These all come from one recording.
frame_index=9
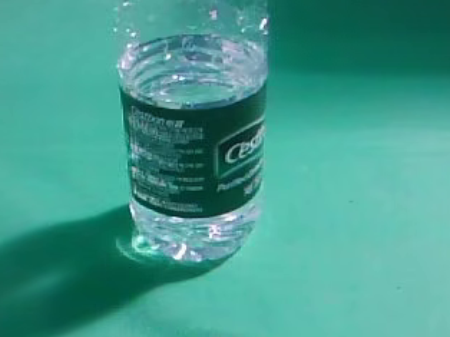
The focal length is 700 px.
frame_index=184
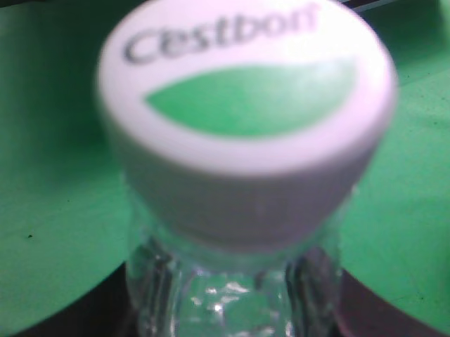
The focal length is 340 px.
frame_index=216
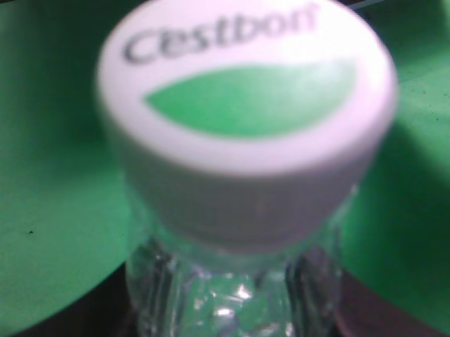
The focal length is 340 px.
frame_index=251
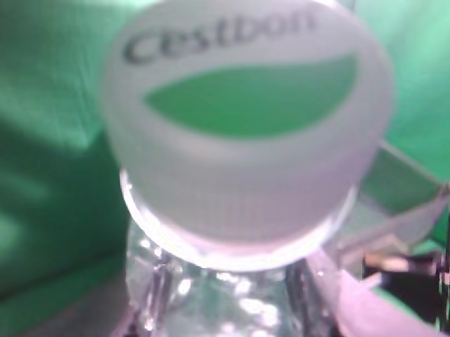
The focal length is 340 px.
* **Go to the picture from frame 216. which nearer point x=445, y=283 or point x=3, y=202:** point x=445, y=283
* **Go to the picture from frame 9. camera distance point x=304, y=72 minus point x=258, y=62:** 18 centimeters
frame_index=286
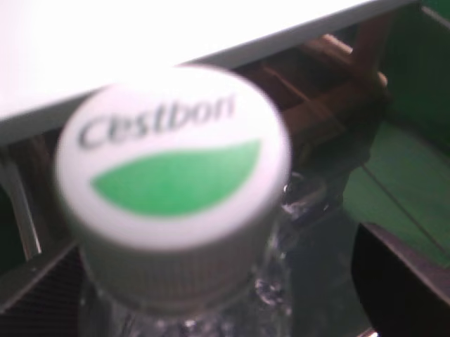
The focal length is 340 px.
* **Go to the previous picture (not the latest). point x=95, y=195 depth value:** 64 centimeters
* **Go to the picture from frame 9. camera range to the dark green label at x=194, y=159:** 28 centimeters
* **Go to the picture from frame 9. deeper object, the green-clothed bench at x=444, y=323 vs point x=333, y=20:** point x=333, y=20
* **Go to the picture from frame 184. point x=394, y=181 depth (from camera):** 39 centimeters
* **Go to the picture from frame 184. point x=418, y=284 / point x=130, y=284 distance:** 34 centimeters
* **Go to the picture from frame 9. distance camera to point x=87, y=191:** 36 centimeters
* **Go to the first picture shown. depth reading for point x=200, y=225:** 30 centimeters
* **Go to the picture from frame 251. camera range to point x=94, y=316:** 7 centimeters
